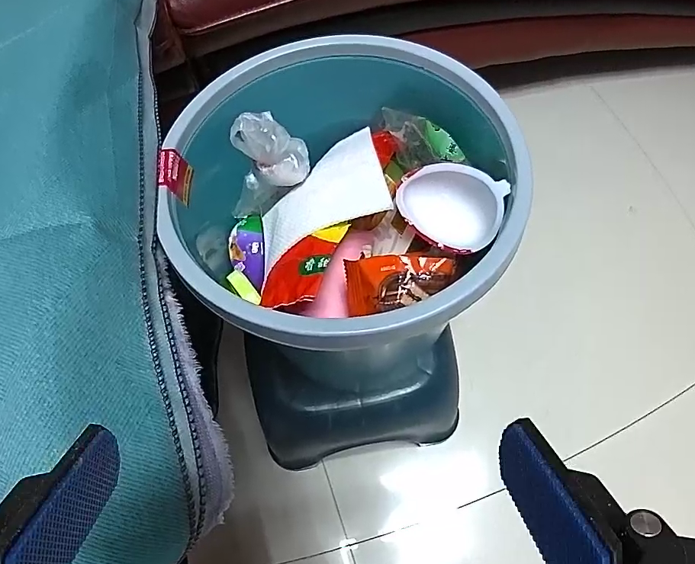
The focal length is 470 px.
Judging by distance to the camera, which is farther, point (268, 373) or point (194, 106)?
point (268, 373)

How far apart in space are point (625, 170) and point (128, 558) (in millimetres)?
957

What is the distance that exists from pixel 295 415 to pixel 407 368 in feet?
0.43

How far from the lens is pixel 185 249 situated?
9.76 inches

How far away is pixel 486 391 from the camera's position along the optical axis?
632mm

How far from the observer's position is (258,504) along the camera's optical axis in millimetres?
581

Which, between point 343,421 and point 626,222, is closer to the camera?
point 343,421

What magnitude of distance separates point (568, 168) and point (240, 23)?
0.62 meters

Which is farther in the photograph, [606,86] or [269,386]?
[606,86]

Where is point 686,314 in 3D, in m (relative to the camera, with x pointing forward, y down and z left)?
(0.659, 0.050, -0.591)

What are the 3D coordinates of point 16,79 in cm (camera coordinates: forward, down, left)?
(24.7, -14.6, 22.8)

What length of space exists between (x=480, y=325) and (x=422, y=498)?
0.858ft

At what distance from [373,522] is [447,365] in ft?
0.80

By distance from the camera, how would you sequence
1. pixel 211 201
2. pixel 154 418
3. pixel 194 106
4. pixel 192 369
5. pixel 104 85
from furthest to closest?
pixel 211 201 → pixel 194 106 → pixel 104 85 → pixel 192 369 → pixel 154 418

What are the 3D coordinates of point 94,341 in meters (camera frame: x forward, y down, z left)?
(0.182, 0.026, 0.110)

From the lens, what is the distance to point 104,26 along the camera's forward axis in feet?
0.88

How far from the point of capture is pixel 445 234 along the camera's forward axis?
29.5 cm

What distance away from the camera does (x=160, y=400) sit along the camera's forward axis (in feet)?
0.62

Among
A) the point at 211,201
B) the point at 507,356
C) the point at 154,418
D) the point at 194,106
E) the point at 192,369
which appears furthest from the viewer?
the point at 507,356

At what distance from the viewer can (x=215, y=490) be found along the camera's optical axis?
0.19 meters

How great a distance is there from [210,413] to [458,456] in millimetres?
477

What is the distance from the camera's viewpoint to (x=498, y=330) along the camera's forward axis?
66.9 centimetres

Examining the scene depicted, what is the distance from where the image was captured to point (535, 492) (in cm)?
8.7
